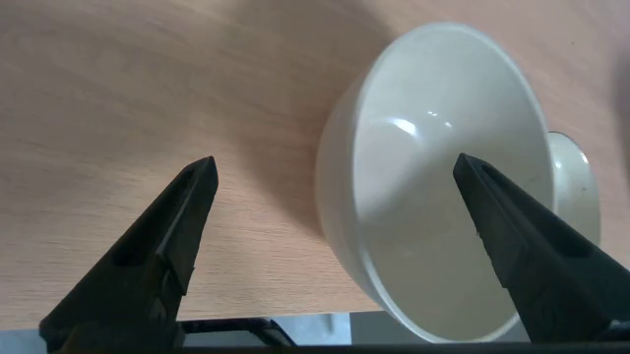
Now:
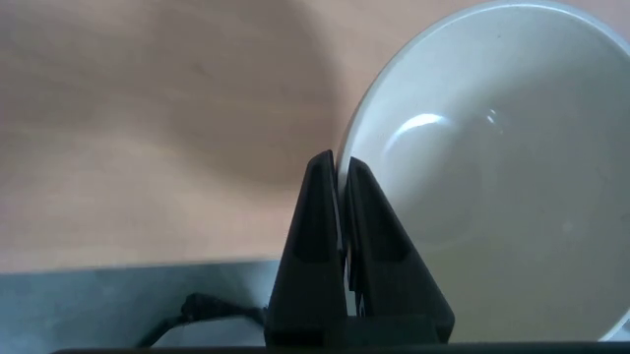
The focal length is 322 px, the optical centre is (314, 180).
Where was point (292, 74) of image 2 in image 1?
[339, 94]
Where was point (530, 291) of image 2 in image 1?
out of view
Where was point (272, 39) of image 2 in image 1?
[319, 53]
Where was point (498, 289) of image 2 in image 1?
out of view
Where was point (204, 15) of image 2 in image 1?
[244, 20]
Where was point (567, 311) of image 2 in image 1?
out of view
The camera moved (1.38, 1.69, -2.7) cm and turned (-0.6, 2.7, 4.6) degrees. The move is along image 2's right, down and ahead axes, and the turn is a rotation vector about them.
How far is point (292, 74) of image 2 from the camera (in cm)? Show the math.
In image 1: (339, 94)
Lens distortion: small
Corrected for the turn = (339, 94) rotated by (0.6, -2.7, -4.6) degrees = (317, 89)
Disparity in x = 317 - 292 = 25 px
Pixels from centre = 317 - 314 = 3 px
Depth = (focal length · move right - pixels from centre · move ahead) / disparity = (322 · 1.38 - 3 · (-2.7)) / 25 = (444.36 - (-8.1)) / 25 = 452.46 / 25 = 18.1 cm
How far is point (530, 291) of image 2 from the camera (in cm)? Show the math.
In image 1: out of view, so can't triangulate
Estimated depth ≈ 17.3 cm
